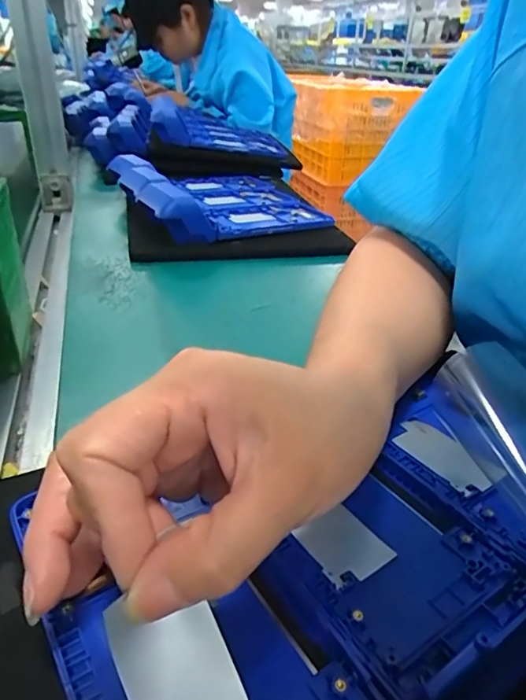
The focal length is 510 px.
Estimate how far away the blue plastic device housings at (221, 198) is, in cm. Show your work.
Endpoints: (121, 185), (334, 221)
Real size ≈ 27.4 cm
Size in the image = √((334 - 121)² + (221 - 185)²) = 216 px
Depth = focal length × real size / size in the image = 510 × 27.4 / 216 = 64.7 cm
